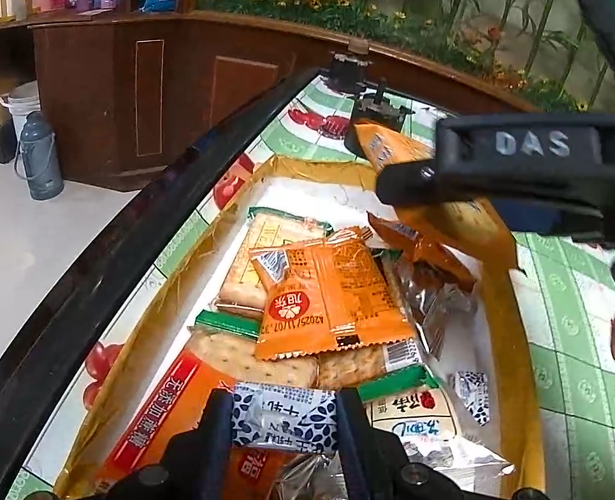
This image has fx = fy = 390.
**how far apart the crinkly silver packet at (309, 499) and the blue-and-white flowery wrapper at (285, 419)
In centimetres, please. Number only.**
5.1

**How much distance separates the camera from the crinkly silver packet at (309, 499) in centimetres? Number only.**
13.1

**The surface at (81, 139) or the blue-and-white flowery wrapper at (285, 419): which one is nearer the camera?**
blue-and-white flowery wrapper at (285, 419)

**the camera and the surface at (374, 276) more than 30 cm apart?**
No

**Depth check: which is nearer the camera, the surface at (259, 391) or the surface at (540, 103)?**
surface at (259, 391)

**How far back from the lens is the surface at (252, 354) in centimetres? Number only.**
15.8

